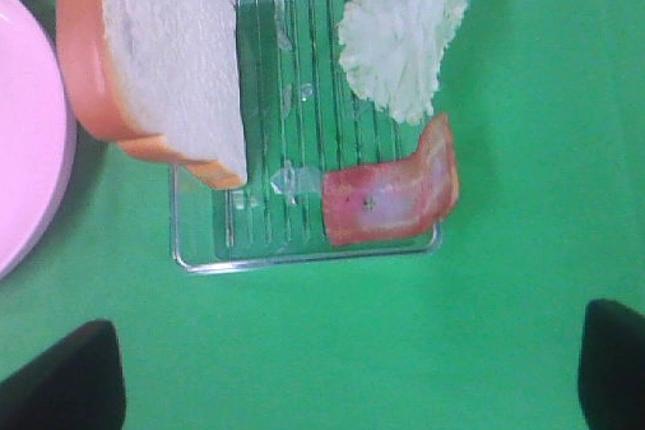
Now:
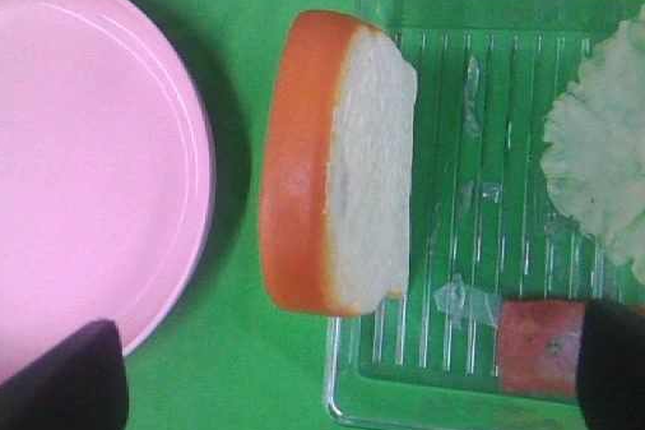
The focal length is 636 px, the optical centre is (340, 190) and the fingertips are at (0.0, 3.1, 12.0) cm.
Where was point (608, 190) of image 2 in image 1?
[383, 65]
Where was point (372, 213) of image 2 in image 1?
[173, 73]
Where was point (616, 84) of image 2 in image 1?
out of view
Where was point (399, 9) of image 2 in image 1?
out of view
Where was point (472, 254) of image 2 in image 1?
[298, 144]
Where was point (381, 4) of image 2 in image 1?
out of view
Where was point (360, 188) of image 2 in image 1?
[150, 41]
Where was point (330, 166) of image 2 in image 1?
[106, 4]
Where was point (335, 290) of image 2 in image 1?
[132, 110]
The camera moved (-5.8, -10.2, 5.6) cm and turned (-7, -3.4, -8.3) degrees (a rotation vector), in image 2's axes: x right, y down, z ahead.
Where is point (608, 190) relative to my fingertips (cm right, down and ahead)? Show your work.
Same point in image 1: (383, 65)
Lens distortion: small
Without the rotation = (383, 65) rotated by (7, 3.4, 8.3) degrees = (447, -8)
Disparity in y = -8 - 190 = -198 px
Pixels from centre = -8 - 190 = -198 px
Depth = (focal length * move down - pixels from centre * move ahead) / disparity = (636 * (-10.2) - (-198) * 5.6) / (-198) = (-6487.2 - (-1108.8)) / (-198) = -5378.4 / (-198) = 27.2 cm
Right of the camera = (x - centre x) * depth / focal length = (608 - 340) * 27.2 / 636 = 11.5 cm
Down from the camera = (y - centre y) * depth / focal length = (190 - 190) * 27.2 / 636 = 0.0 cm
From the fingertips = (right, down, depth) - fingertips = (11.5, 0.0, 27.2) - (0.0, 3.1, 12.0) = (11.5, -3.1, 15.2) cm
Between the fingers? no
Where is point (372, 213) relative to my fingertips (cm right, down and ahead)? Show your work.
Same point in image 1: (173, 73)
Lens distortion: small
Without the rotation = (173, 73) rotated by (7, 3.4, 8.3) degrees = (232, -28)
Disparity in y = -28 - 213 = -241 px
Pixels from centre = -28 - 190 = -218 px
Depth = (focal length * move down - pixels from centre * move ahead) / disparity = (636 * (-10.2) - (-218) * 5.6) / (-241) = (-6487.2 - (-1220.8)) / (-241) = -5266.4 / (-241) = 21.9 cm
Right of the camera = (x - centre x) * depth / focal length = (372 - 340) * 21.9 / 636 = 1.1 cm
Down from the camera = (y - centre y) * depth / focal length = (213 - 190) * 21.9 / 636 = 0.8 cm
From the fingertips = (right, down, depth) - fingertips = (1.1, 0.8, 21.9) - (0.0, 3.1, 12.0) = (1.1, -2.3, 9.9) cm
Between the fingers? no
